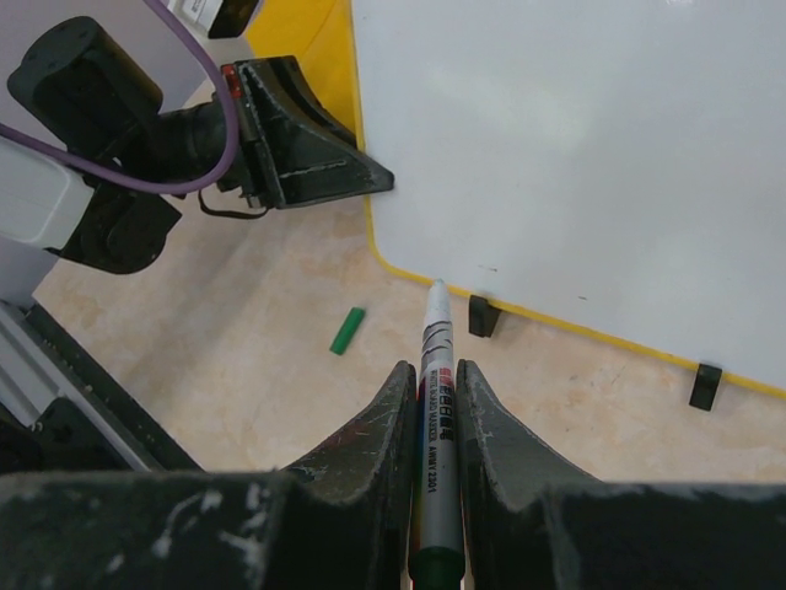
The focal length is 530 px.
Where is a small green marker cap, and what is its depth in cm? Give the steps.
Pixel: (355, 316)
Opposite edges: (335, 353), (360, 307)
Size in the image = sqrt((360 - 335)^2 + (353 - 307)^2) = 52 px
True size: about 4.3 cm
Depth = focal length * true size / size in the image = 530 * 4.3 / 52 = 43.8 cm
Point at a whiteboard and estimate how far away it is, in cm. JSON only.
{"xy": [683, 165], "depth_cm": 26.8}
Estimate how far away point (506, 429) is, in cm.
9.5
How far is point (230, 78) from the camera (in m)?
0.347
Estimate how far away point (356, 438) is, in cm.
8.9
